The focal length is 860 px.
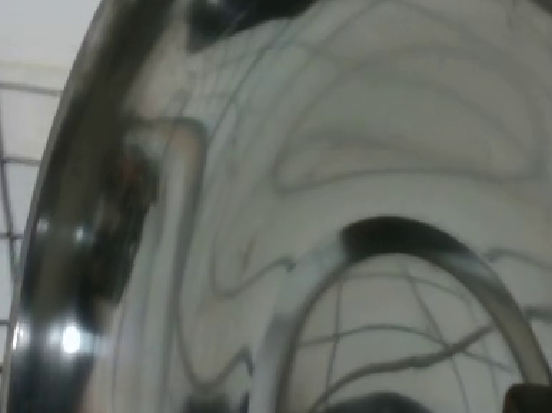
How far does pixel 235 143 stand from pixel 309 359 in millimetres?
49

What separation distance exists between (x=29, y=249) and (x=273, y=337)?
0.193 feet

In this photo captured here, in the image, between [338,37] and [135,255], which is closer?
[338,37]

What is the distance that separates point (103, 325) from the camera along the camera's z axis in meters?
0.198

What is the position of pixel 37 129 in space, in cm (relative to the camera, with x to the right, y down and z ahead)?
(-12.0, -3.9, 44.2)

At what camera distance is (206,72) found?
0.593 ft

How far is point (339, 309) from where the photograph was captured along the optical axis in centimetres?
17.9

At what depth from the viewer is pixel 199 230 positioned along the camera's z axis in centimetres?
19.4

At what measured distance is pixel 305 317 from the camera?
18.5 cm

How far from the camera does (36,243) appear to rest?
196 millimetres

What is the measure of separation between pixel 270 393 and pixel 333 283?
0.029 metres

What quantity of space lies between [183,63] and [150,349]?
65 millimetres

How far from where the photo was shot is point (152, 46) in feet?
0.586

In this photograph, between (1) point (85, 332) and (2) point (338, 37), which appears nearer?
(2) point (338, 37)

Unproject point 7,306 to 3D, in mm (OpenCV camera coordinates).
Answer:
(-118, 44, 383)

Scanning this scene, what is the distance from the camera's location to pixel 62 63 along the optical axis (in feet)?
1.422

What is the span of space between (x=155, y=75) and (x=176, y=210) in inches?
1.22

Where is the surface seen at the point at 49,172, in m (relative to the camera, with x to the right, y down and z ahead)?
(-0.050, -0.008, 0.193)

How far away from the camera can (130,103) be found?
186 mm
